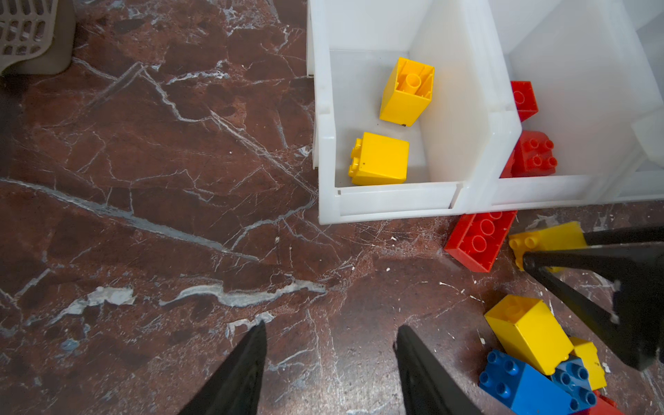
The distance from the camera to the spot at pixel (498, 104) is 15.2 cm.
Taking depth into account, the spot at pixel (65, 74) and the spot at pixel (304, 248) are 25.4 cm apart.
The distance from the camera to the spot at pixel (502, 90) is 15.5 cm.
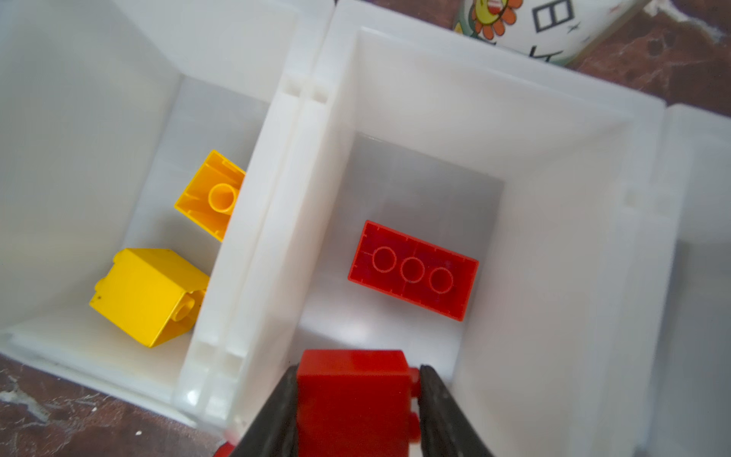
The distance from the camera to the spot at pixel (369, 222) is 13.9 cm.
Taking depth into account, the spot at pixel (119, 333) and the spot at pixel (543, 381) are 19.8 cm apart.
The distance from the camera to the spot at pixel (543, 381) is 9.2 cm.
